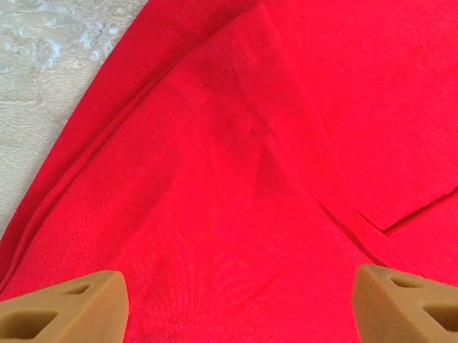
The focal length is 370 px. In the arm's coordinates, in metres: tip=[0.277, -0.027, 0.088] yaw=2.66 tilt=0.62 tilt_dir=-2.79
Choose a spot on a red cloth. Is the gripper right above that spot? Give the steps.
Red cloth: pixel (311, 112)
Going straight down, the gripper lands at: (169, 230)
Gap right in the image ~ 0.071 m
Gap up in the image ~ 0.053 m
Image right, in the arm's axes = (cos(yaw), sin(yaw)) = (cos(2.66), sin(2.66)) = (-0.886, 0.463)
Image up, in the arm's axes = (-sin(yaw), cos(yaw)) = (-0.463, -0.886)
Move = gap right * image right + gap up * image up = 0.071 * (-0.886, 0.463) + 0.053 * (-0.463, -0.886) = (-0.087, -0.014) m
New position = tip + move = (0.277, -0.027) + (-0.087, -0.014) = (0.190, -0.041) m
Length of the move = sqrt((-0.087)**2 + (-0.014)**2) = 0.088 m
Lined up (within 0.02 m)? 0.088 >= 0.02, so no
